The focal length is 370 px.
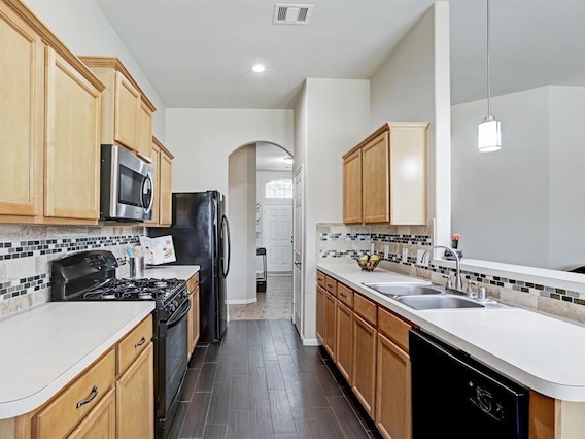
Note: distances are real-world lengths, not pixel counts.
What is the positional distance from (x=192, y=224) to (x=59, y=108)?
2581 mm

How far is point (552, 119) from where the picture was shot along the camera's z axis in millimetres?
4314

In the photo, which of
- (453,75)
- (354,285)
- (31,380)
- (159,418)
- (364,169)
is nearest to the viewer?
(31,380)

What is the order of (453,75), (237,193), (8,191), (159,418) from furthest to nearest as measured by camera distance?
(237,193) > (453,75) > (159,418) > (8,191)

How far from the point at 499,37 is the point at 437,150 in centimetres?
145

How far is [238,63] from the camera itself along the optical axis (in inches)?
148

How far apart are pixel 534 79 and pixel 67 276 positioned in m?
4.85

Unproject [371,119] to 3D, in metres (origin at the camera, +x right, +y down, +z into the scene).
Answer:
(0.89, -1.13, 4.22)

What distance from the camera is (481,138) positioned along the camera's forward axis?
2856 mm

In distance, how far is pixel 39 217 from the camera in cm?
144

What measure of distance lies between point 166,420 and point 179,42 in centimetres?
300

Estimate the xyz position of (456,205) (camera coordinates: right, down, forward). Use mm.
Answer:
(2107, -178, 4817)

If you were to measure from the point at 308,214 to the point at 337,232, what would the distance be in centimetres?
38

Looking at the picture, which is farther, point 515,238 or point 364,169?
point 515,238

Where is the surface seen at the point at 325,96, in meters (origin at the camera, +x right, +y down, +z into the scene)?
(0.37, -1.38, 4.20)

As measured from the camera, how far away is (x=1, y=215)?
1.24m

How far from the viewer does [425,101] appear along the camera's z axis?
9.52 ft

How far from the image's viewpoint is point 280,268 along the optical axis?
397 inches

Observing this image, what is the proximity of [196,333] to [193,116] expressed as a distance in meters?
2.88

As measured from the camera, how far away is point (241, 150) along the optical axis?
623cm

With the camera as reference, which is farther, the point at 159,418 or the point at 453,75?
the point at 453,75

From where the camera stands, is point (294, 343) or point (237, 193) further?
point (237, 193)

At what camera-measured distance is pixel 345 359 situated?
9.64 feet
